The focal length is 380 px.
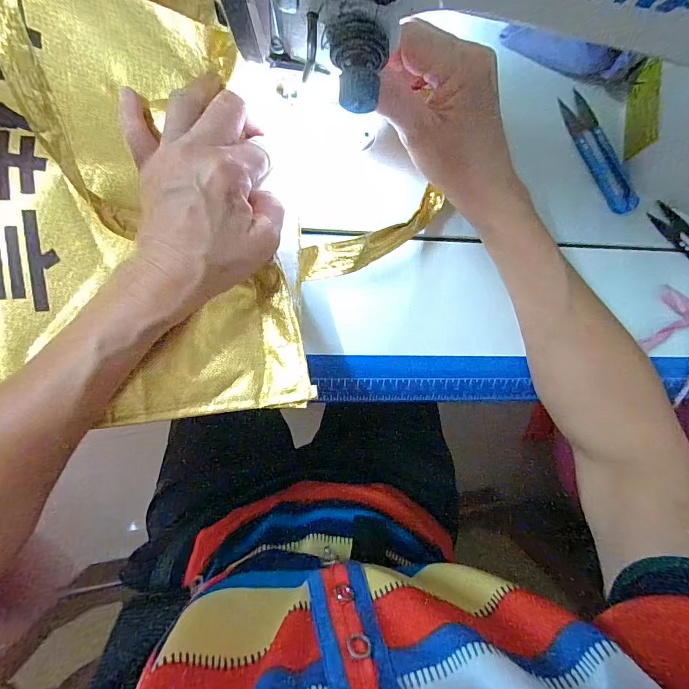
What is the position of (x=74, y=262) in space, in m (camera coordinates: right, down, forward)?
(-0.169, -0.052, 0.243)

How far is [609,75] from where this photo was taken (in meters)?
0.264

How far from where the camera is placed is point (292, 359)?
25.2cm

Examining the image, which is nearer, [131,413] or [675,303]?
[131,413]

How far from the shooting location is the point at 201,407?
25.5 centimetres

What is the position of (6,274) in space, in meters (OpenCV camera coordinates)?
(-0.203, -0.043, 0.235)

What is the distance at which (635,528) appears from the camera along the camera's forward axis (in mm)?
238

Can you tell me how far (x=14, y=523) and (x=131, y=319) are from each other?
12.1cm

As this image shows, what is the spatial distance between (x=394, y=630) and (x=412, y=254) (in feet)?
0.813

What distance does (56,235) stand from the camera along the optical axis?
0.239 metres

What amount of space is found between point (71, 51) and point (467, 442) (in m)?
0.513

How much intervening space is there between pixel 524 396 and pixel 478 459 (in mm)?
203

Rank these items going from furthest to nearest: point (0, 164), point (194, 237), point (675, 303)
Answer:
point (675, 303)
point (0, 164)
point (194, 237)

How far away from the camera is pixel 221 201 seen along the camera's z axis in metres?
0.207

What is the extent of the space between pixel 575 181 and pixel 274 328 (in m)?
0.257

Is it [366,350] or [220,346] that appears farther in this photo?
[366,350]

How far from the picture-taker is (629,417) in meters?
0.243

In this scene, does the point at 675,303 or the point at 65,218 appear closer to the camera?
the point at 65,218

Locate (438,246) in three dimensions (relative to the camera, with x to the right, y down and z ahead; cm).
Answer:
(7.1, -7.4, 27.8)

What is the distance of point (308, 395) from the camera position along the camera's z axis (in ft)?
0.809

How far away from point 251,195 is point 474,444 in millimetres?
403

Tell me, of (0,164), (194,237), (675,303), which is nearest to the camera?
(194,237)

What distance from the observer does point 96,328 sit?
0.211 metres
